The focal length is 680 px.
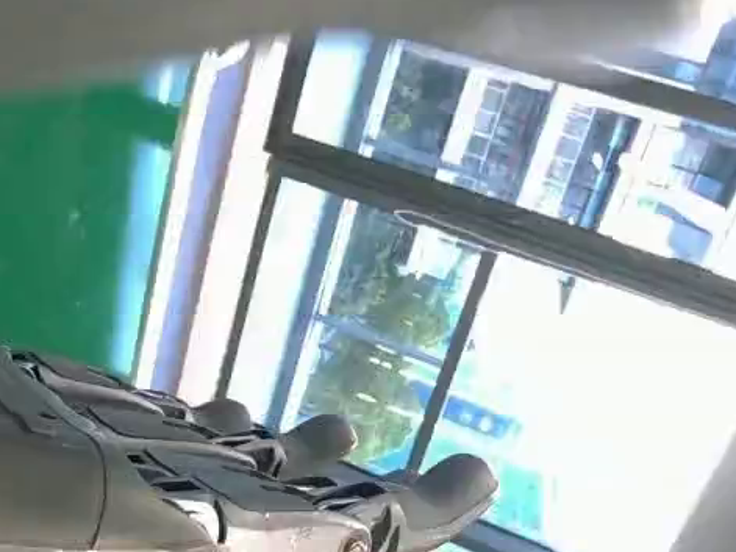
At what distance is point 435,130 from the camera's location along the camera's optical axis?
9.444ft

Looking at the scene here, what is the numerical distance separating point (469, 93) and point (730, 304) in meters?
1.307

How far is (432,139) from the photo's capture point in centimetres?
288.8

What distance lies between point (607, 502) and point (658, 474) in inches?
10.13

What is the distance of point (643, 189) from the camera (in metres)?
2.708

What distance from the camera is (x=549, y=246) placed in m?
2.851

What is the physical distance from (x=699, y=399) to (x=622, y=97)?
1.249 m

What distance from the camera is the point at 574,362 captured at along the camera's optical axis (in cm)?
293.8

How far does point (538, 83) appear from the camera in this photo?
2733 mm

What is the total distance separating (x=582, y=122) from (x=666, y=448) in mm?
1394

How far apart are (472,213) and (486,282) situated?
1.000ft

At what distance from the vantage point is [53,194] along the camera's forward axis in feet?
2.365

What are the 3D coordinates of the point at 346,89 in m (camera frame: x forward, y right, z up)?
(2.928, -0.098, 0.807)

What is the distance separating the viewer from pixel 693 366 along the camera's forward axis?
2.792 meters

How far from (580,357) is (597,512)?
28.40 inches

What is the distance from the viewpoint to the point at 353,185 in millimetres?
2993

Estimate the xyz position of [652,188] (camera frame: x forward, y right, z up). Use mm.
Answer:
(2698, 1106, 343)

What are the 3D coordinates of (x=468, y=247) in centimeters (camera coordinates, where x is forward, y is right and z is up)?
(296.0, 42.8, 12.2)
